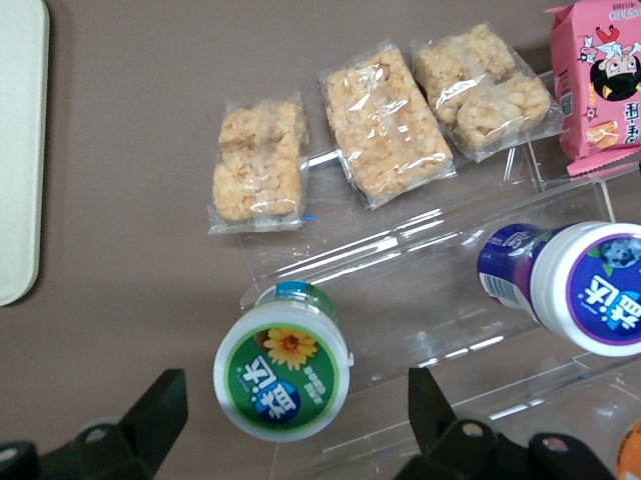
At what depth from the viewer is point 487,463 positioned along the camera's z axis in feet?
0.280

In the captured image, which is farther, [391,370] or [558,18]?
[391,370]

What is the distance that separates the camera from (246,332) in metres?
0.152

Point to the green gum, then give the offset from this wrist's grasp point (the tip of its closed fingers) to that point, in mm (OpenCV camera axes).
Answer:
(283,371), offset (-7, -1, -2)

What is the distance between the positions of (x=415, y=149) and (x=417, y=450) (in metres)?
0.236

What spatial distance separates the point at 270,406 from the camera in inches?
6.02

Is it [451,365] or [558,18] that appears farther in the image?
[451,365]

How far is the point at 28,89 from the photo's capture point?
31.5 cm

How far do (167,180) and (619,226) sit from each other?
303mm

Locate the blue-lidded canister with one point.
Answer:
[569, 285]

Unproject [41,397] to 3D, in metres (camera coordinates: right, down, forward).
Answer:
(-0.241, 0.134, 0.325)

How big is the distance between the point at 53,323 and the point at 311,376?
282 millimetres

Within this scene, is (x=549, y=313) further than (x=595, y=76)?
No

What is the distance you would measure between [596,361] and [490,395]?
0.311 ft

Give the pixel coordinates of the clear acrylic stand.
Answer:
[421,301]

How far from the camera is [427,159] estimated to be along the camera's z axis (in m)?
0.263

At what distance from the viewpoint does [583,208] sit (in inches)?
11.91

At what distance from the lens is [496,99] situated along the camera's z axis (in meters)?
0.266

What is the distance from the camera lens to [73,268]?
1.056 feet

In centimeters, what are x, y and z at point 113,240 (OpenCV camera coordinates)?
(-17.7, 0.0, 32.2)
